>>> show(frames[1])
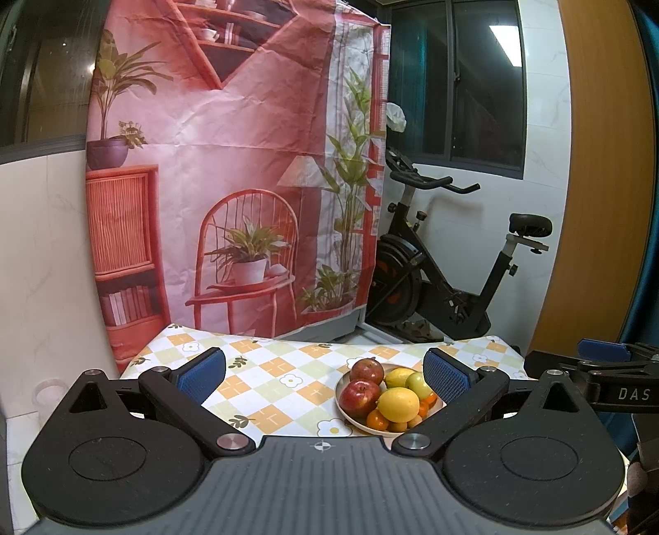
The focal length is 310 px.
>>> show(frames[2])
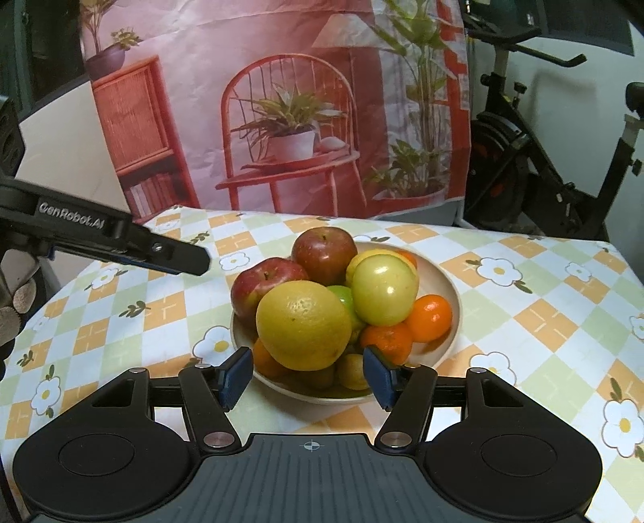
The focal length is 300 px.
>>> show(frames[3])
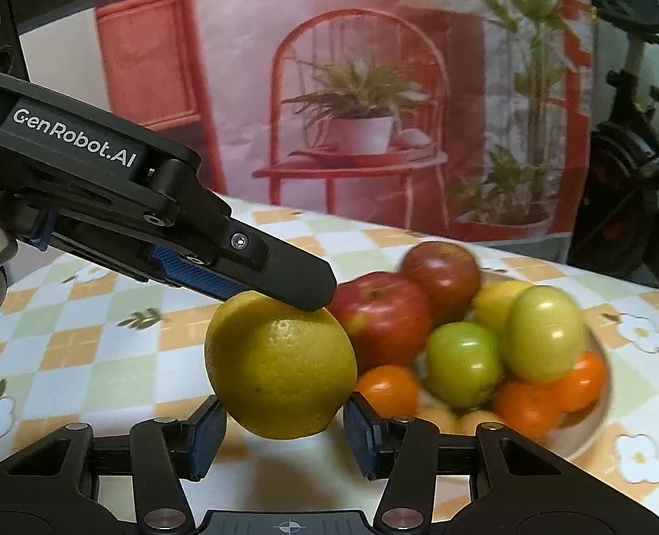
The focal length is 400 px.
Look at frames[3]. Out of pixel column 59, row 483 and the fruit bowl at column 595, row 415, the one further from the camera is the fruit bowl at column 595, row 415.
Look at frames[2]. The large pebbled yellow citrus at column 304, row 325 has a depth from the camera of 16.6 centimeters.
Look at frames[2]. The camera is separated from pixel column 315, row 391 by 19.9 centimeters.
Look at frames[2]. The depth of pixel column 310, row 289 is 17.6 centimeters.
